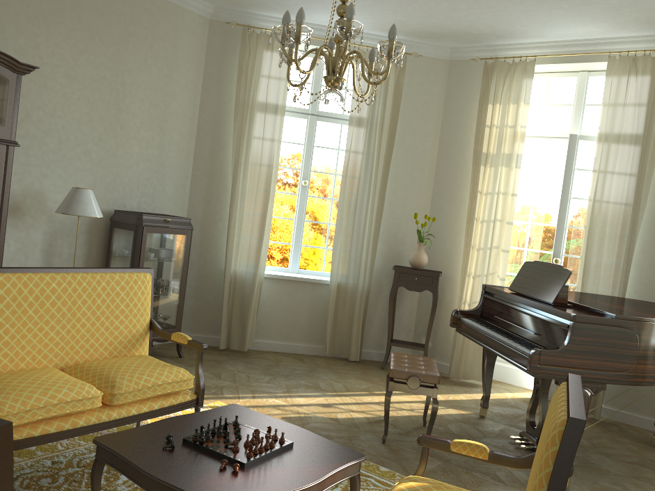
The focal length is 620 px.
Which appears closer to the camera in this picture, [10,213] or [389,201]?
[10,213]

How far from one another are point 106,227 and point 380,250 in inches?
115

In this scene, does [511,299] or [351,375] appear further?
[351,375]

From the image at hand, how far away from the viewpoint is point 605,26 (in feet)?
18.3

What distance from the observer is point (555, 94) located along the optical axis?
6.56m

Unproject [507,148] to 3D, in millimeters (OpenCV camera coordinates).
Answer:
(1857, -1000, 6334)

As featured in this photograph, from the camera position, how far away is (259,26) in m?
6.62

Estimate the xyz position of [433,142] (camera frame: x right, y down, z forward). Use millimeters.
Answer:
(1203, -1175, 6996)

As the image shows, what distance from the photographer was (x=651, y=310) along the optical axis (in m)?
4.57

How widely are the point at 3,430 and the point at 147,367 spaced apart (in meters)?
2.38

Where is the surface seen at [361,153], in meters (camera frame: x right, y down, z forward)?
(0.37, -1.01, 6.73)

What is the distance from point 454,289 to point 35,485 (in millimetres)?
4704

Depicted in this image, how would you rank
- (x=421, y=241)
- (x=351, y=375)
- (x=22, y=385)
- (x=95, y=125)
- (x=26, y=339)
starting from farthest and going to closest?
(x=421, y=241)
(x=351, y=375)
(x=95, y=125)
(x=26, y=339)
(x=22, y=385)

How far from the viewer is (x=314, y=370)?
20.6 ft

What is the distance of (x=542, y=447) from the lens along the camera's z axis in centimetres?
201

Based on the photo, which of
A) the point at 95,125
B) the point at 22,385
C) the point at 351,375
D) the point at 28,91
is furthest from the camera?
the point at 351,375

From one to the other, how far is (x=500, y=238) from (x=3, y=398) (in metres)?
4.90

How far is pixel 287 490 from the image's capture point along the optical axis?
244cm

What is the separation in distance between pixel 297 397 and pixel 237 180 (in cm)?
242

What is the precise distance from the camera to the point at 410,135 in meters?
6.95

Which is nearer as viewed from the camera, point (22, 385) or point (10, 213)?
point (22, 385)

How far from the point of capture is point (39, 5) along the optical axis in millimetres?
5113

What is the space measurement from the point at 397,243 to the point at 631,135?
8.58 feet
